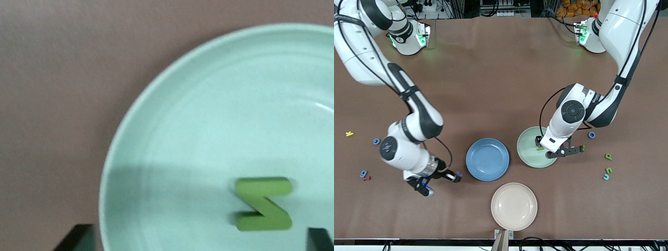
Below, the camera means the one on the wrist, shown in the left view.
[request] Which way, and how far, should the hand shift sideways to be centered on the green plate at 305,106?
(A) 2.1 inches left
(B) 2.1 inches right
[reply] (B) 2.1 inches right
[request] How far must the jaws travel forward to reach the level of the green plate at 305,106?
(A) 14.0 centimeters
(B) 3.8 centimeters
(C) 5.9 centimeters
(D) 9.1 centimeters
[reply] (C) 5.9 centimeters
